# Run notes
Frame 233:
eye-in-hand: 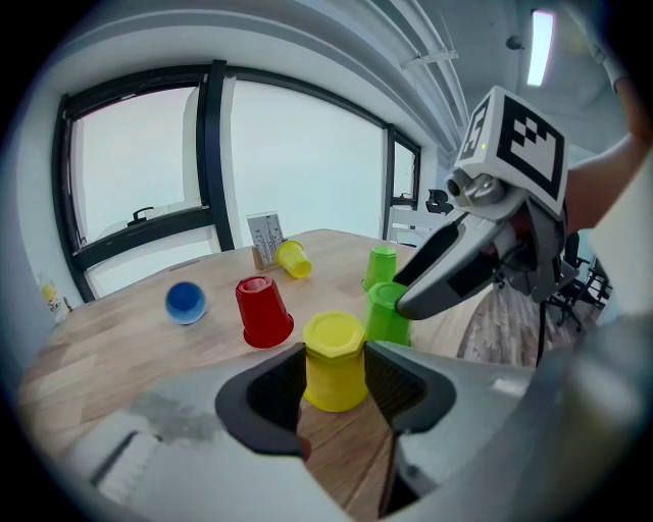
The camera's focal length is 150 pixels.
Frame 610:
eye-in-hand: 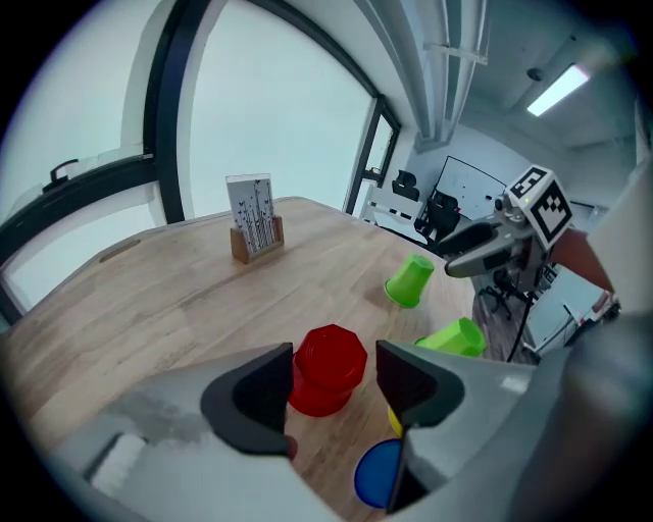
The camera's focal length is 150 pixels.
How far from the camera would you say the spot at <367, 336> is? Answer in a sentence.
That's 19.1 cm.
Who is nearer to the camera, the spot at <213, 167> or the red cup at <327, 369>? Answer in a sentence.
That would be the red cup at <327, 369>.
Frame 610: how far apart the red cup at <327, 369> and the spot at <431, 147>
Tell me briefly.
Looks like 374.7 cm.
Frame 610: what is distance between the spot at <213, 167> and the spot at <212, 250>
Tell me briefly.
Somewhere around 58.7 cm.
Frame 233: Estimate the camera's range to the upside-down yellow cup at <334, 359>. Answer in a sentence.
Its depth is about 9.3 cm.
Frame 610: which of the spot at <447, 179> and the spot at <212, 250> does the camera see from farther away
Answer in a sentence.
That would be the spot at <447, 179>.
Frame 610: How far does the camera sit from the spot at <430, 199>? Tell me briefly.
Roughly 165.4 cm.
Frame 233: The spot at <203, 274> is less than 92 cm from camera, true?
yes
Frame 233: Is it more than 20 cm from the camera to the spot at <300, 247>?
yes
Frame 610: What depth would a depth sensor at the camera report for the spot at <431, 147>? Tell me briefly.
223.9 cm or so.
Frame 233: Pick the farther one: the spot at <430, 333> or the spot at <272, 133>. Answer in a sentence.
The more distant is the spot at <272, 133>.
